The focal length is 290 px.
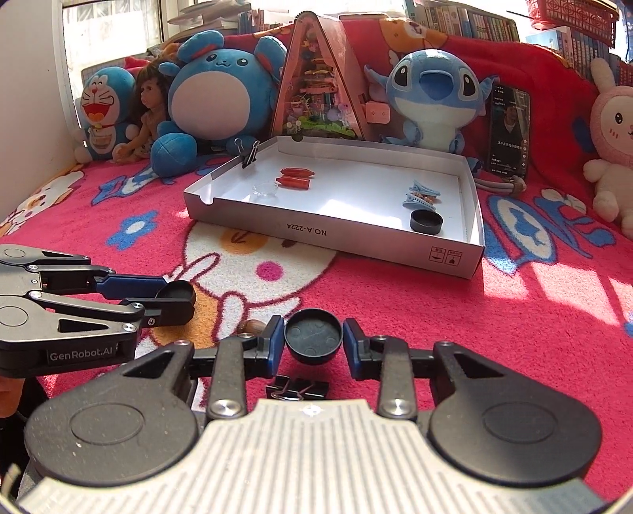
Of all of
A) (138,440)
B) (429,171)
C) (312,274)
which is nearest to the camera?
(138,440)

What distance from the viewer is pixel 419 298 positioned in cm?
21.5

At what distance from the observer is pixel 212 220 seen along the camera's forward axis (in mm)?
302

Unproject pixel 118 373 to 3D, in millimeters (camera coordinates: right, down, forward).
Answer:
(-52, 32, 62)

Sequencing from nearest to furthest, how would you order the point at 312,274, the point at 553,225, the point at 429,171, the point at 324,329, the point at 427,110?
the point at 324,329 → the point at 312,274 → the point at 553,225 → the point at 427,110 → the point at 429,171

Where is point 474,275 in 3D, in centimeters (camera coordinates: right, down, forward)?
(14.1, 2.1, 23.0)

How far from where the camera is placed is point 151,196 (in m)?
0.38

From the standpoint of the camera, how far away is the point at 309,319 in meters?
0.16

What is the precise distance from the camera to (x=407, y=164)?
1.323ft

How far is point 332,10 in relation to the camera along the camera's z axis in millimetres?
580

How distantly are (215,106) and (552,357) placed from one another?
54.5 cm

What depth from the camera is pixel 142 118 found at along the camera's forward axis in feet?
1.74

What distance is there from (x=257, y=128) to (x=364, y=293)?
384mm

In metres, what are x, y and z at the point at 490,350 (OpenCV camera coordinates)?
(0.124, 0.069, 0.170)

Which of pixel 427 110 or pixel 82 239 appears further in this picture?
pixel 427 110

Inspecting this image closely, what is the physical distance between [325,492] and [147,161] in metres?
0.64

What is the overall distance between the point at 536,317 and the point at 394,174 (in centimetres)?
26.8

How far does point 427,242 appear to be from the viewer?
22.1 centimetres

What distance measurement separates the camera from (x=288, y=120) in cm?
46.9

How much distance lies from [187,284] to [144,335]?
0.05 metres

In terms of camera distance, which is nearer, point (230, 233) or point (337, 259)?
point (337, 259)

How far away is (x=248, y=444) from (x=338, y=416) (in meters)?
0.02

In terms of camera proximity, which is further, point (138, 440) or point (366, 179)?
point (366, 179)
